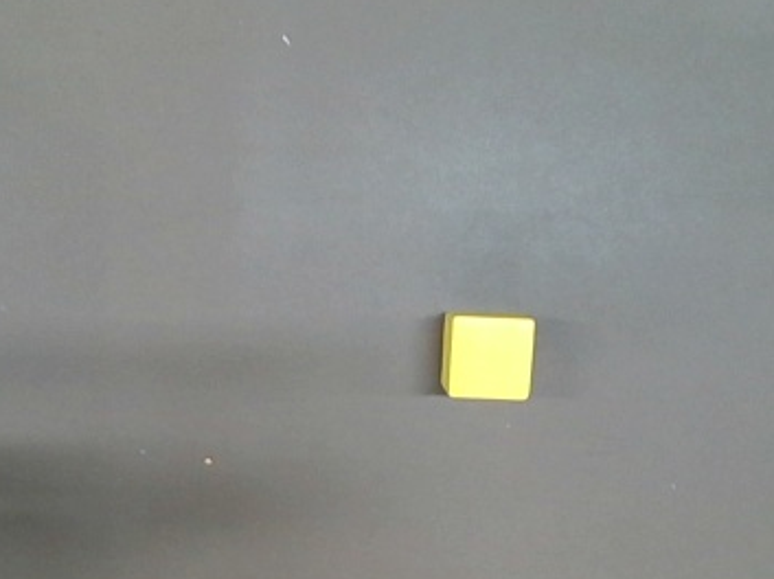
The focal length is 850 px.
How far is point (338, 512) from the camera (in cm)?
58.3
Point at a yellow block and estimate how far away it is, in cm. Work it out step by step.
Pixel: (490, 349)
Opposite edges: (444, 354), (532, 358)
Size in the image = sqrt((532 - 444)^2 + (358 - 354)^2) = 88 px
Physical size ≈ 5.2 cm
Depth = focal length * physical size / size in the image = 850 * 5.2 / 88 = 50.2 cm
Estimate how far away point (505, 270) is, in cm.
55.1
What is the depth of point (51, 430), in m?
0.579
